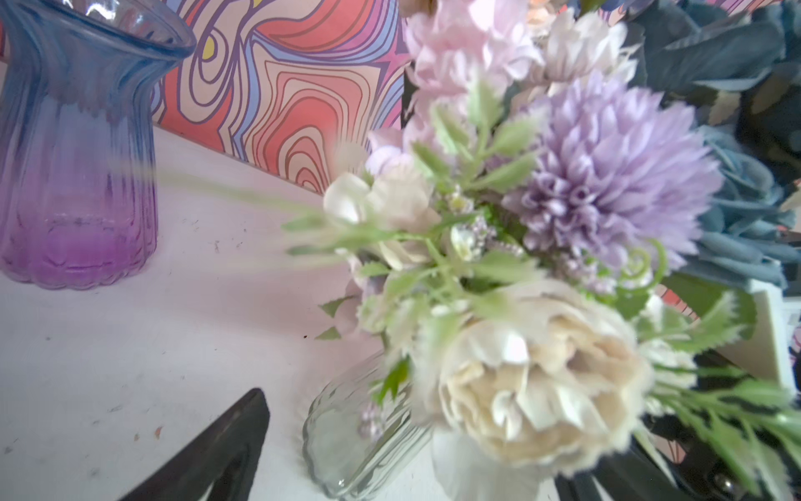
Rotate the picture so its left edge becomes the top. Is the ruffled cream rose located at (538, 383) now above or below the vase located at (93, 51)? below
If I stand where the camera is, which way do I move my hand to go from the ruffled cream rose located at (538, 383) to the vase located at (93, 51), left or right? left
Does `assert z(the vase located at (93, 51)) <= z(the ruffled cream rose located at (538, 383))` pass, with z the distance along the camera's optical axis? no
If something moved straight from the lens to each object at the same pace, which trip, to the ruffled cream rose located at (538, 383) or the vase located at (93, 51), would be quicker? the ruffled cream rose
